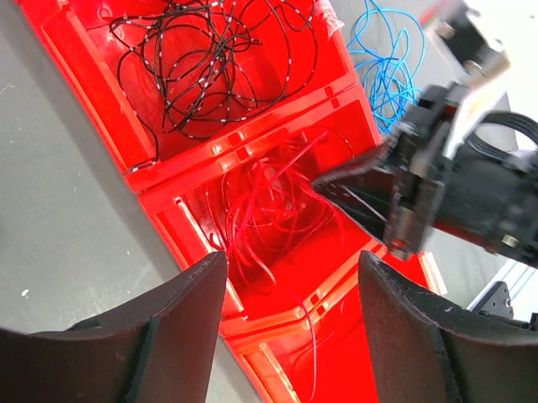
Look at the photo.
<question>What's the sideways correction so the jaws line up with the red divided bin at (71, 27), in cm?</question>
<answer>Maybe 12.2 centimeters left.</answer>
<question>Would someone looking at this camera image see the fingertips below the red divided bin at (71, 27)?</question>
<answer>Yep.</answer>
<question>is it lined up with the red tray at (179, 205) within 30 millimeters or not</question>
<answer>Nope</answer>
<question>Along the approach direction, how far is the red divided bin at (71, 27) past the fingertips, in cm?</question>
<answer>Roughly 12.1 centimeters.</answer>
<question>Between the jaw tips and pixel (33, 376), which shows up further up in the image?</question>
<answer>In the image, the jaw tips appear further up.</answer>
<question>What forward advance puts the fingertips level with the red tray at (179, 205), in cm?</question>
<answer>Around 6.7 centimeters to go.</answer>
